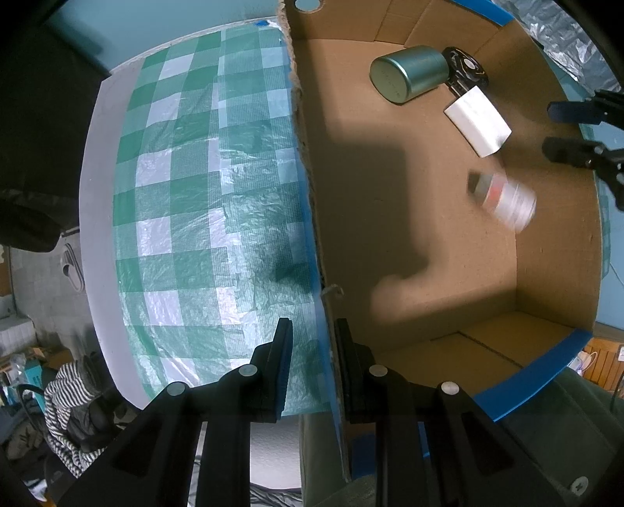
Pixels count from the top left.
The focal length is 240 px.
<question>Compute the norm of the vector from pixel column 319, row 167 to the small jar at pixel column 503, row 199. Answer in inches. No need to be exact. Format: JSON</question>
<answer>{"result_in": 6}</answer>
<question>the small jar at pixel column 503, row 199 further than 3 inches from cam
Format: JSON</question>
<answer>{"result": true}</answer>
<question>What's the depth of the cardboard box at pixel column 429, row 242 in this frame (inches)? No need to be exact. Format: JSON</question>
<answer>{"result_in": 7}</answer>
